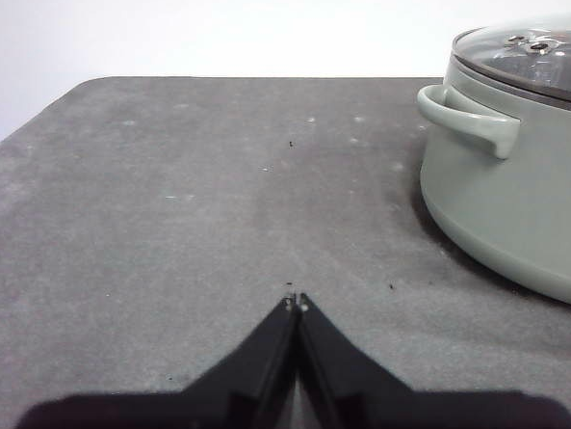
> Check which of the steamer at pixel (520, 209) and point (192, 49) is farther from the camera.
Point (192, 49).
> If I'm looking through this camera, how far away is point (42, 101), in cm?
77.9 cm.
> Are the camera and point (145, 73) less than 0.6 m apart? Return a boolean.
False
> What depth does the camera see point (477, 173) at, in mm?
284 mm.
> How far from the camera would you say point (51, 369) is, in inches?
9.8 in.
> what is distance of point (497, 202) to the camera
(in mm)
278 mm.
